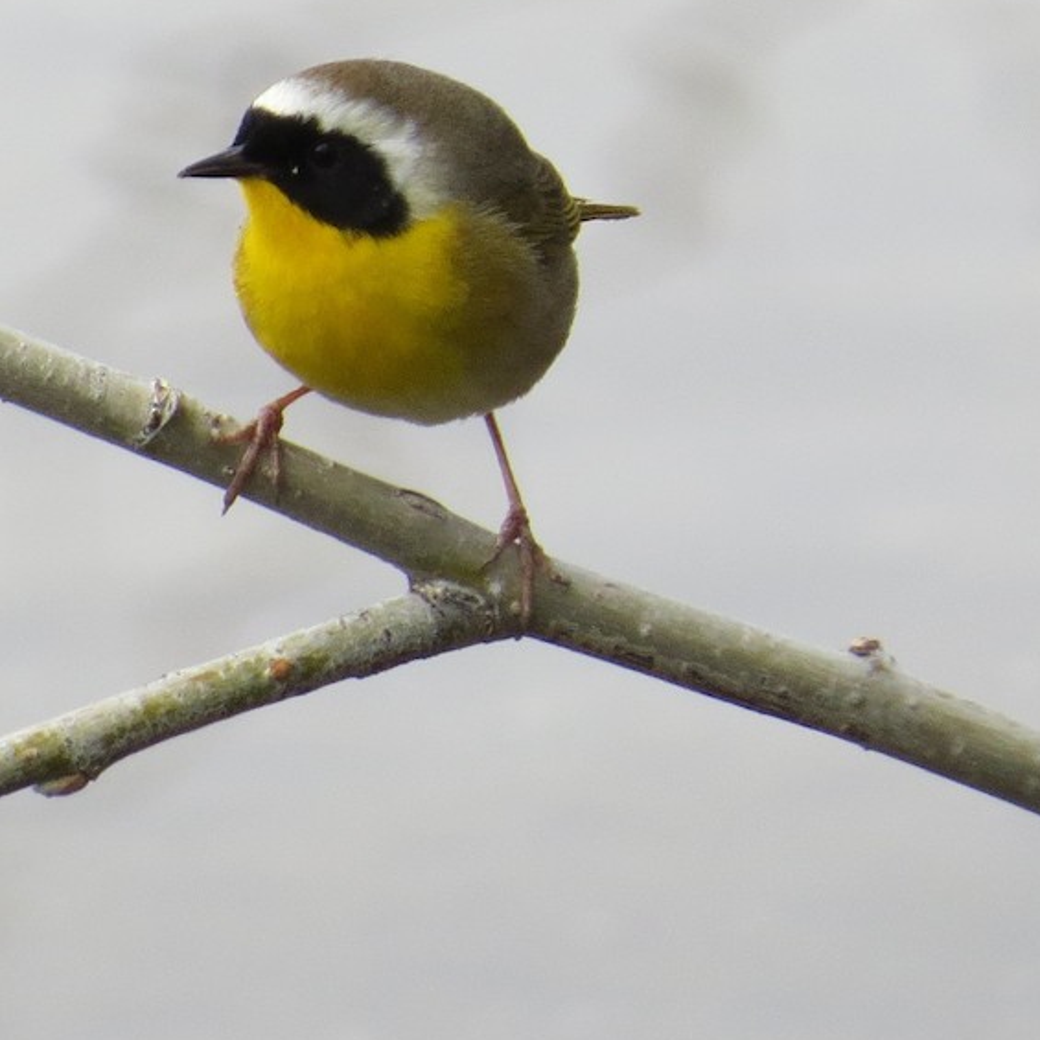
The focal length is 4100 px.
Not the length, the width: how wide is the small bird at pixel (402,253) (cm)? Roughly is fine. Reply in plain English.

It's about 5 centimetres across.

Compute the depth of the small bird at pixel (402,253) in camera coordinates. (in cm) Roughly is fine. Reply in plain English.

It's 59 centimetres away.

